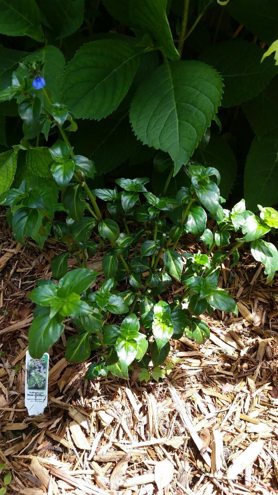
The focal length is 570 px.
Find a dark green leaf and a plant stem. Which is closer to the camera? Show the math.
Dark green leaf: pixel (176, 108), depth ≈ 100.5 cm
Plant stem: pixel (80, 174), depth ≈ 85.4 cm
Compare the depths: 85.4 < 100.5
Closer: plant stem
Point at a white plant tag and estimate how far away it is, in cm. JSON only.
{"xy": [36, 384], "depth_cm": 103.0}
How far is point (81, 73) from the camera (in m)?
1.03
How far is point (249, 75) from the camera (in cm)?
115.7
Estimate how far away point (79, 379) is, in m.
1.10
